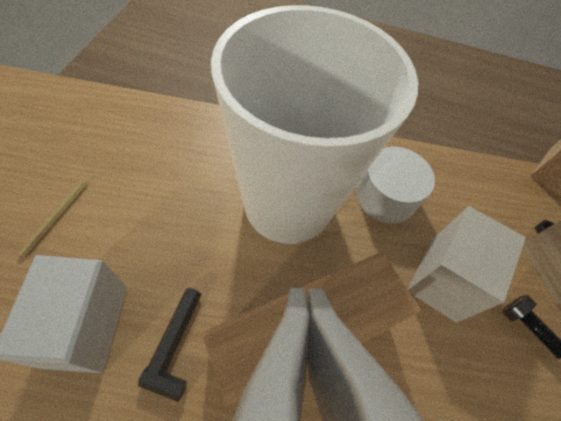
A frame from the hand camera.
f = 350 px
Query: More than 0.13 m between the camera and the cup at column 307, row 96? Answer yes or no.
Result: Yes.
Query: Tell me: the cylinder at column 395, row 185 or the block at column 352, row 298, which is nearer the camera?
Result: The block.
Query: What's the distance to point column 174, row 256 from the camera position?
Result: 0.18 m.
